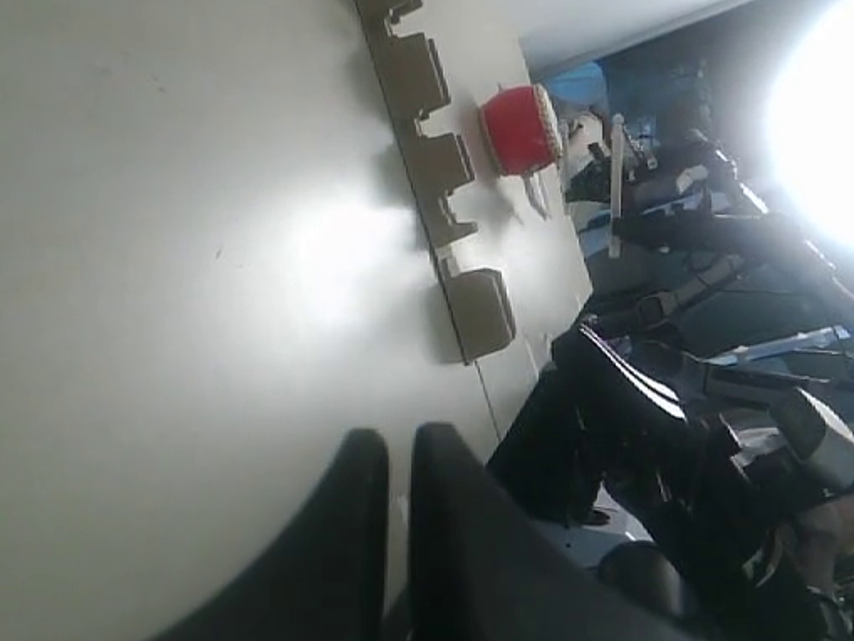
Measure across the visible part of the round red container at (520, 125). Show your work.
Actual span ≈ 14.3 cm
Opposite edges: (508, 87), (536, 173)
Span in pixels = sqrt((536 - 508)^2 + (173 - 87)^2) = 90 px
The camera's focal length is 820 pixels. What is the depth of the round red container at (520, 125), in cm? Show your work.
Distance from the camera = focal length * actual span / span in pixels = 820 * 14.3 / 90 = 130.3 cm
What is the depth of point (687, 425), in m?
0.454
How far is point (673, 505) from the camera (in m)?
0.448
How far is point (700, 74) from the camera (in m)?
2.782
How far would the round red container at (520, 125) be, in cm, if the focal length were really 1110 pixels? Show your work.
Distance from the camera = focal length * actual span / span in pixels = 1110 * 14.3 / 90 = 176.4 cm
